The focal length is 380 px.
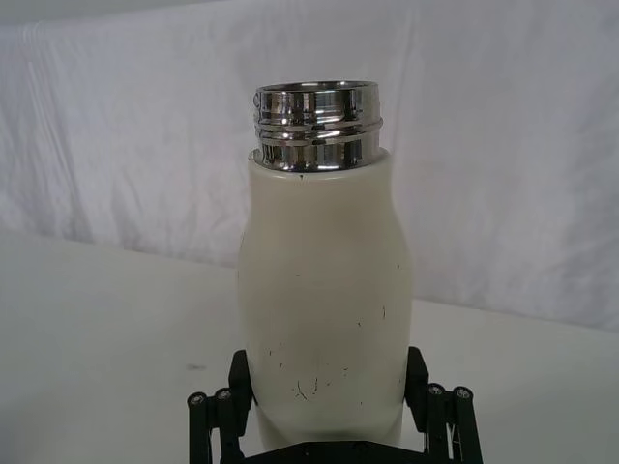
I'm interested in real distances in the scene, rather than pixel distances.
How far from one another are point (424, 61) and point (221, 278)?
0.330 m

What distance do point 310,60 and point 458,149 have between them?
7.29 inches

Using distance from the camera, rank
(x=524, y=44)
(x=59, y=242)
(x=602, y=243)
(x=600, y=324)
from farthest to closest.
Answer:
(x=59, y=242)
(x=600, y=324)
(x=602, y=243)
(x=524, y=44)

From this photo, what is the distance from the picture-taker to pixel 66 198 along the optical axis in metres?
0.651

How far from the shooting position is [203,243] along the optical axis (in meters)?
0.584

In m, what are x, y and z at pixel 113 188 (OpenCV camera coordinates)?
(-0.316, -0.080, 0.602)

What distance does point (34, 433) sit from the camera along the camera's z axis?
28.1 cm

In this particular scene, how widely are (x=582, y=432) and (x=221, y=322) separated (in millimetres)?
315

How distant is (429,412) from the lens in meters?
0.145

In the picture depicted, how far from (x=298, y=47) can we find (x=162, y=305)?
0.321 meters

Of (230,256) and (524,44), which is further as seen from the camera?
(230,256)

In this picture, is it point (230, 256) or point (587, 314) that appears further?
point (230, 256)

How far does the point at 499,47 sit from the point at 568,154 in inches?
4.82

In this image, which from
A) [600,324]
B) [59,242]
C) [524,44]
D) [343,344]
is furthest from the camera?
[59,242]

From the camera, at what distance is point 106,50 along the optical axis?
50.3 centimetres

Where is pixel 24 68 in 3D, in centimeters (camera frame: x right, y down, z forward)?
(-43.0, -25.4, 56.4)

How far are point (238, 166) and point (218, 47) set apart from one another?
0.143m

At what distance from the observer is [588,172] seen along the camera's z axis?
0.368 meters

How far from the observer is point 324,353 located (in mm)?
131

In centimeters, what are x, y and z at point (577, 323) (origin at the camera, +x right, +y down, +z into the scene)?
(30.5, 9.8, 43.3)

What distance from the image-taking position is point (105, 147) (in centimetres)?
57.3

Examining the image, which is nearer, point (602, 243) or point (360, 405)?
point (360, 405)

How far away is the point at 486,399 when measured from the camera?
0.963ft
